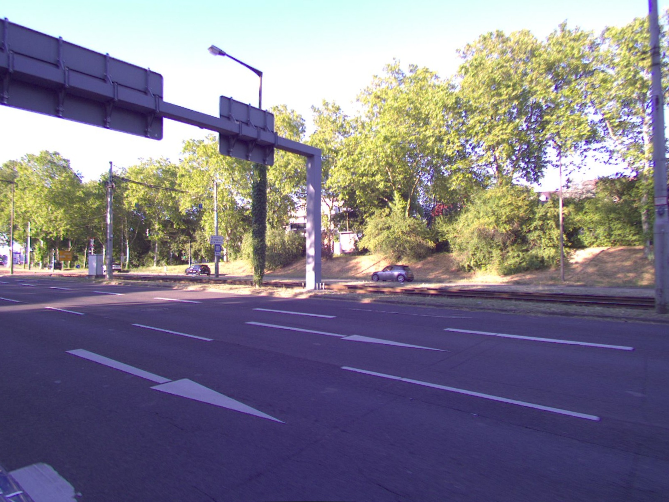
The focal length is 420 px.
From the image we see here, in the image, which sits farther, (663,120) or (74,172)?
(74,172)

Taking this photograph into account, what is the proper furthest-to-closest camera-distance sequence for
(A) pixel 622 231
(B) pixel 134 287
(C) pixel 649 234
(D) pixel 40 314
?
1. (A) pixel 622 231
2. (C) pixel 649 234
3. (B) pixel 134 287
4. (D) pixel 40 314

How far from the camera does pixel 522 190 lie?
115 ft

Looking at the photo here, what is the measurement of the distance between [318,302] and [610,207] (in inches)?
1343

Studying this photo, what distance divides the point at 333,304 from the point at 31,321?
7433 millimetres

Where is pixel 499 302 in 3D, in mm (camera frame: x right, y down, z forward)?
(4489, 1361, 11650)

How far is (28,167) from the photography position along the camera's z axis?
67.5m

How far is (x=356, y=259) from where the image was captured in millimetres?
48029

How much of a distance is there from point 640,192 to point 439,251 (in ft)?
56.2

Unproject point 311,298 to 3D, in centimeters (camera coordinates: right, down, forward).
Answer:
(-79, 155, 1404)

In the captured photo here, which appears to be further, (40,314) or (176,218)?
(176,218)

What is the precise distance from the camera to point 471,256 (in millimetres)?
37846

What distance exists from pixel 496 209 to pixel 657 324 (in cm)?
2738

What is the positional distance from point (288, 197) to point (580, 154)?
109 feet

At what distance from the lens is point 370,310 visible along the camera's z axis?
10856 mm

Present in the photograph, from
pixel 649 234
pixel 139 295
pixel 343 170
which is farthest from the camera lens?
pixel 343 170

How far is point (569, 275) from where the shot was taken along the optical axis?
31.9 m

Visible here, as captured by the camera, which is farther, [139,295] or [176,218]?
[176,218]

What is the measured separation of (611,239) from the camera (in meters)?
36.6

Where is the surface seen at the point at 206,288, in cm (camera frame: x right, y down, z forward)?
(-593, 169, 1902)

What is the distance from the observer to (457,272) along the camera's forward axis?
3765cm

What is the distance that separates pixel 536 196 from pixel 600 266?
730 centimetres

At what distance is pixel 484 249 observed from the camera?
40673 millimetres
